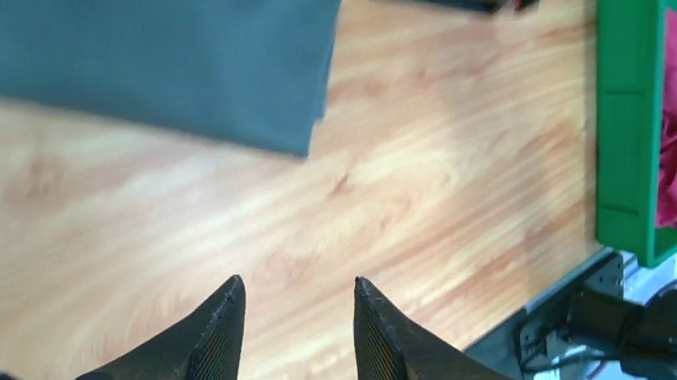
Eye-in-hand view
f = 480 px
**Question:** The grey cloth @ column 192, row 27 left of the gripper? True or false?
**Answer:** True

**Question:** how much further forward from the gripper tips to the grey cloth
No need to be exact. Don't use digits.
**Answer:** Sixteen centimetres

